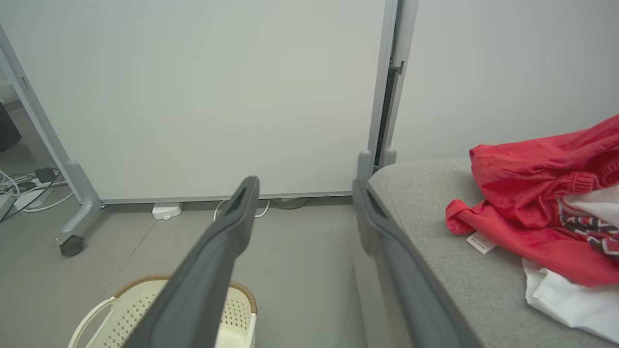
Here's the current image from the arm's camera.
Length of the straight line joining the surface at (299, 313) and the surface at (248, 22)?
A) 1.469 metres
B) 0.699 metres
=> B
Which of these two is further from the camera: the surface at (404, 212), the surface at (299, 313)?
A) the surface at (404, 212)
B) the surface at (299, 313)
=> B
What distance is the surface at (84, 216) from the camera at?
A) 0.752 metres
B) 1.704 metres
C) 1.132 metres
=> A
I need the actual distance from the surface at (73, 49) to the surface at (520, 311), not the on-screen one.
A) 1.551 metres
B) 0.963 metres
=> B
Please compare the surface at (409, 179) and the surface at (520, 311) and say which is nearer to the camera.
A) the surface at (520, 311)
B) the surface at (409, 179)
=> A
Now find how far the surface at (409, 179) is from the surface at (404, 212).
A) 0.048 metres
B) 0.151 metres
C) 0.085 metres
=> C
